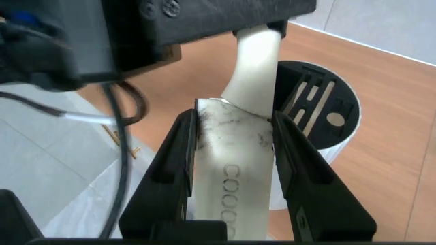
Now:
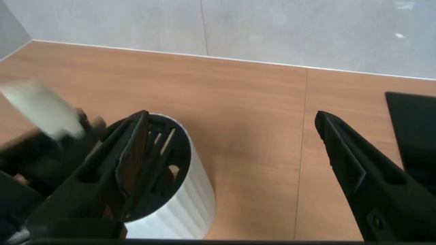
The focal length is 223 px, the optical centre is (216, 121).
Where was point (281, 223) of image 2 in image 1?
[389, 222]
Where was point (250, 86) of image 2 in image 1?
[369, 73]
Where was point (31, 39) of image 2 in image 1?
out of view
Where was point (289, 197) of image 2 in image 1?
[402, 199]
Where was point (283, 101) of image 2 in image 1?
[408, 99]
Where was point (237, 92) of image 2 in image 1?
[353, 76]
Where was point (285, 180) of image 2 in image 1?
[400, 180]
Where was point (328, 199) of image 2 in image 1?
out of view
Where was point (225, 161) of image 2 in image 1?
hidden
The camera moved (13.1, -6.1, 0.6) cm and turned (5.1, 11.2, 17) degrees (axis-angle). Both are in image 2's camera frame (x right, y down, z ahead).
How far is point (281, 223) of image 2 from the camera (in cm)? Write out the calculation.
In image 1: (389, 222)
Lens distortion: small
With the camera's turn undone = (389, 222) rotated by (-5.1, -11.2, -17) degrees = (354, 187)
Parallax in x = 354 - 281 = 73 px
Pixels from centre = 354 - 216 = 138 px
Depth = (focal length * move right - pixels from centre * move ahead) / parallax = (223 * 13.1 - 138 * 0.6) / 73 = (2921.3 - 82.8) / 73 = 2838.5 / 73 = 38.9 cm
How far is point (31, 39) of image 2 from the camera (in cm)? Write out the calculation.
In image 1: out of view, so can't triangulate
Depth by eye: about 90.7 cm
